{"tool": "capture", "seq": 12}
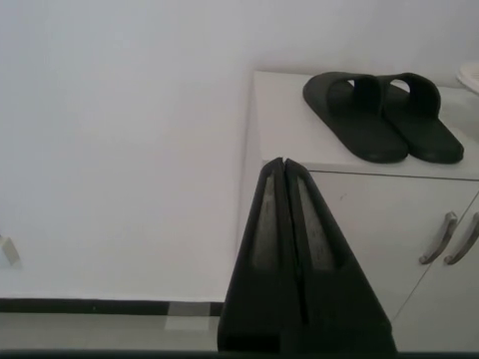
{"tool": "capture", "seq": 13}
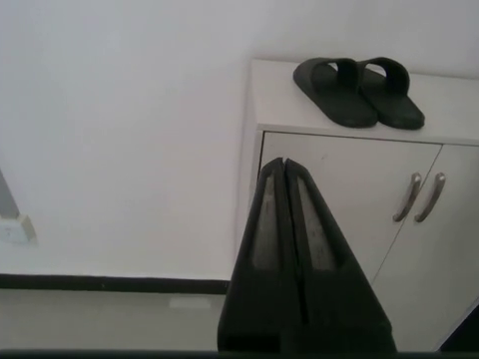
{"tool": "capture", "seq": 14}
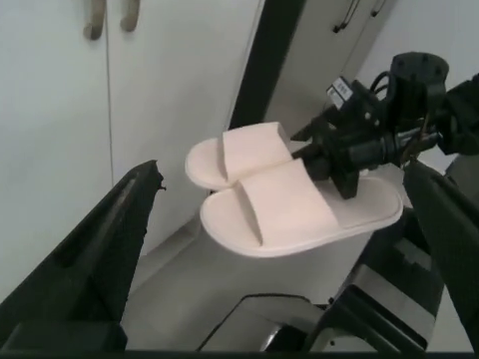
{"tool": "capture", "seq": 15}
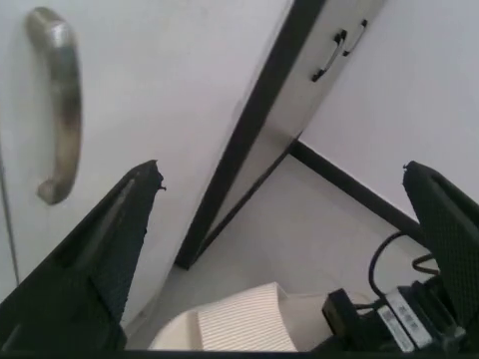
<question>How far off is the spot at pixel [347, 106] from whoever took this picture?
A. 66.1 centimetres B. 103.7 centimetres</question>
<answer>B. 103.7 centimetres</answer>
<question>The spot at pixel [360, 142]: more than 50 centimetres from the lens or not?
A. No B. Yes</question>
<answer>B. Yes</answer>
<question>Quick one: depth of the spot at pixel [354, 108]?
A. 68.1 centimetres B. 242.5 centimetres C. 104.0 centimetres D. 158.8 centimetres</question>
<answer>C. 104.0 centimetres</answer>
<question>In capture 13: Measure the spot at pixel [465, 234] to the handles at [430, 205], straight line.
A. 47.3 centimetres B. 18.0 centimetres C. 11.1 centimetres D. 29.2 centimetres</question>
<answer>C. 11.1 centimetres</answer>
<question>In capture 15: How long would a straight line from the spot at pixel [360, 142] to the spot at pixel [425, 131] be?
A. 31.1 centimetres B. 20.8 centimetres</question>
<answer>B. 20.8 centimetres</answer>
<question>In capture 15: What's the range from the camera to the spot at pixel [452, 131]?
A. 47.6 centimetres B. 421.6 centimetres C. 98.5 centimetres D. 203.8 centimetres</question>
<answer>C. 98.5 centimetres</answer>
